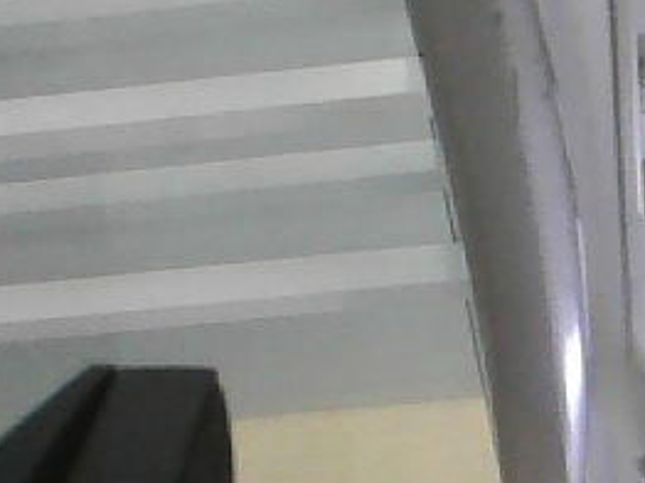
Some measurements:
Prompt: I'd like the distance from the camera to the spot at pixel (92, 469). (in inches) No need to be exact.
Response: 4 inches

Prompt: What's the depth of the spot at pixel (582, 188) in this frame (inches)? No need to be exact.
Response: 10 inches

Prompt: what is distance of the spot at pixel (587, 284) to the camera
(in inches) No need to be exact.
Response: 11 inches

